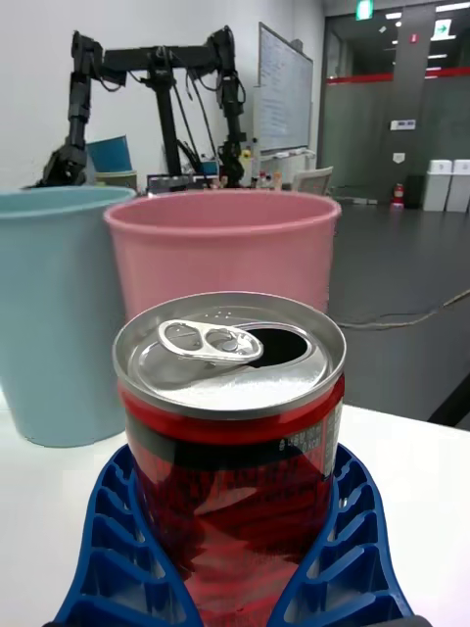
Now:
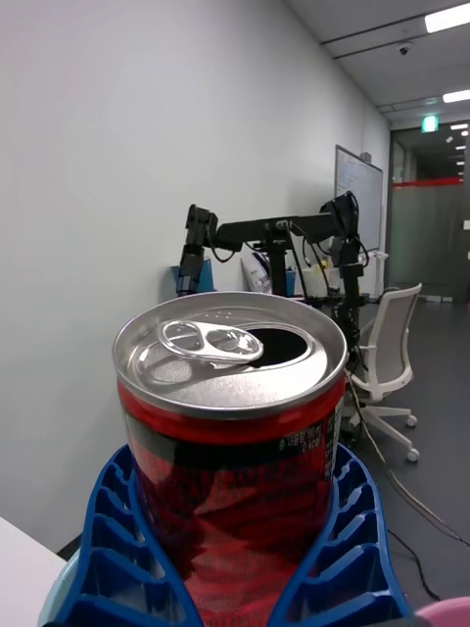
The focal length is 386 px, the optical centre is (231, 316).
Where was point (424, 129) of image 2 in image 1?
[359, 16]
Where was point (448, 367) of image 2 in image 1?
[364, 257]
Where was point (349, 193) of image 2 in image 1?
[226, 28]
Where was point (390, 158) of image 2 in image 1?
[324, 49]
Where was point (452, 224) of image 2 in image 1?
[381, 124]
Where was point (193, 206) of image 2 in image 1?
[77, 33]
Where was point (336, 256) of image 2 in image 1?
[219, 95]
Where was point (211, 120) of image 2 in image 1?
out of view
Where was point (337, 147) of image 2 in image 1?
[260, 25]
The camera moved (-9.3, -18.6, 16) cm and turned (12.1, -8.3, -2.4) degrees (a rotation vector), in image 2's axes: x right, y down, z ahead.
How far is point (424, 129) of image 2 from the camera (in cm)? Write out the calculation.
Match in image 1: (359, 16)
Lens distortion: too large to triangulate
Estimated depth ≈ 574.6 cm
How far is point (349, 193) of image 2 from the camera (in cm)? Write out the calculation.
Match in image 1: (226, 28)
Lens distortion: too large to triangulate
Estimated depth ≈ 74.3 cm
